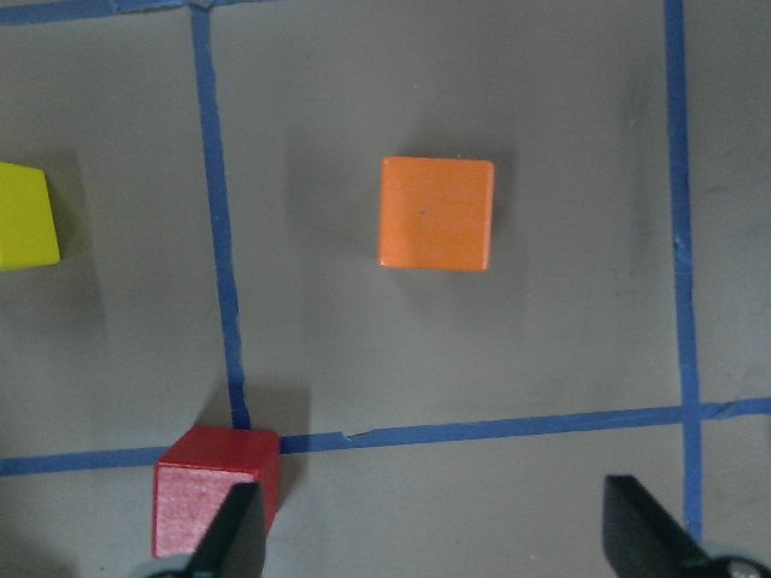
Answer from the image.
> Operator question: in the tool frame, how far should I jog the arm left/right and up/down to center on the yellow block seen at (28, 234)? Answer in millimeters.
left by 187 millimeters; up by 73 millimeters
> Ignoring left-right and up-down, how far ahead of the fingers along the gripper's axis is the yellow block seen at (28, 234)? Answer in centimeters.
11.5 centimeters
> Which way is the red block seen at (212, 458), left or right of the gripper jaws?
left
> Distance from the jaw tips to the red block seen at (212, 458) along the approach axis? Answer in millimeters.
102 millimeters
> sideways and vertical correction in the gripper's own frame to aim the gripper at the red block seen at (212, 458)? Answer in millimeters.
left by 97 millimeters; down by 33 millimeters
